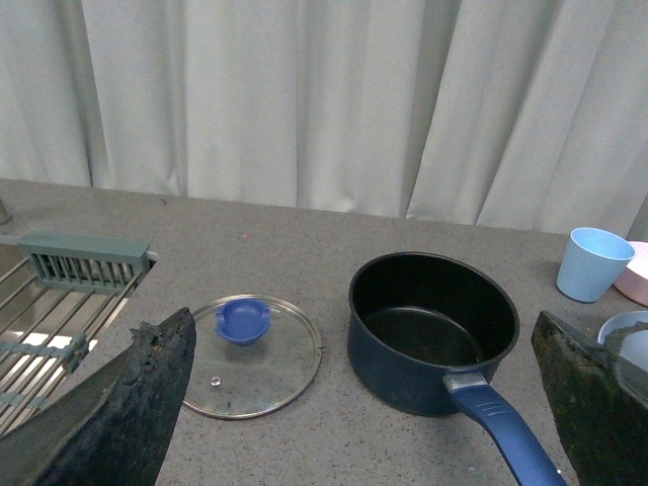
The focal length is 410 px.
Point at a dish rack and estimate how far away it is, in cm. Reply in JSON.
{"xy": [71, 282], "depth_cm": 63.4}
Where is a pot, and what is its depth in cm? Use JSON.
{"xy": [432, 329], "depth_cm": 48.9}
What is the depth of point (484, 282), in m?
0.451
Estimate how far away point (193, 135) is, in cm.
68.6
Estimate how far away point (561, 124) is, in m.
0.599
